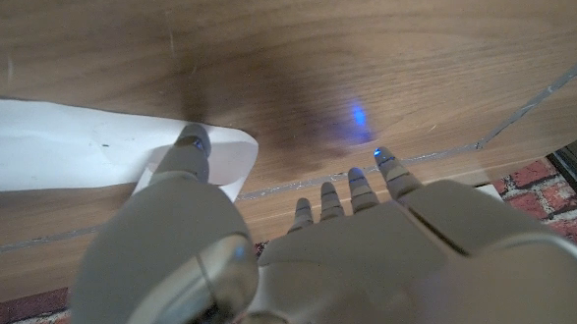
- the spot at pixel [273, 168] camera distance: 8.3 inches.
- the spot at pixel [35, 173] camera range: 5.7 inches.
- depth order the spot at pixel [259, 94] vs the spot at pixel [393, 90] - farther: The spot at pixel [393, 90].
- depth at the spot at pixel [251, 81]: 4.8 inches.
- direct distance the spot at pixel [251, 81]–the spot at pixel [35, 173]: 6.2 inches.
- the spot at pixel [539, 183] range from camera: 19.6 inches.
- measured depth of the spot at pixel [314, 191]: 11.3 inches.
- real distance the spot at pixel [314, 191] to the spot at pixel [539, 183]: 22.5 inches.
